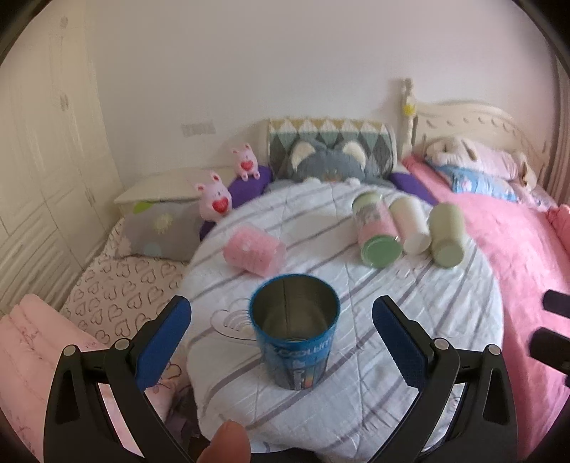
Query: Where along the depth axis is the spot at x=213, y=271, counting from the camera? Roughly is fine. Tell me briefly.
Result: The z-distance from the camera to the spot at x=213, y=271 is 32 centimetres.
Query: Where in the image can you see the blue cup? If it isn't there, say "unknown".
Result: x=295, y=331
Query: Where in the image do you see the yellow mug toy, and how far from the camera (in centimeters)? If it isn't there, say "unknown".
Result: unknown
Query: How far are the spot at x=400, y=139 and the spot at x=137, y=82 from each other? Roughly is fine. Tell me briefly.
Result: The distance from the spot at x=400, y=139 to the spot at x=137, y=82 is 180 centimetres.
